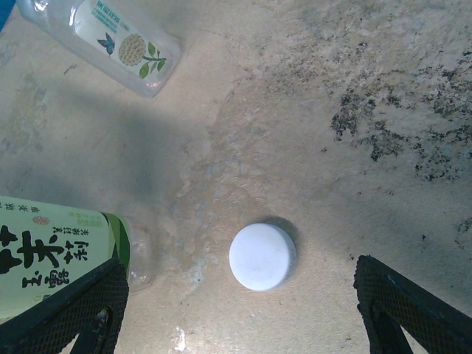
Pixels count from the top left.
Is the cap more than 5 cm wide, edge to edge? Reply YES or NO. NO
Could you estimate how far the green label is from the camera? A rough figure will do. The depth of the green label is 15 cm.
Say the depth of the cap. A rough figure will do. The depth of the cap is 17 cm.
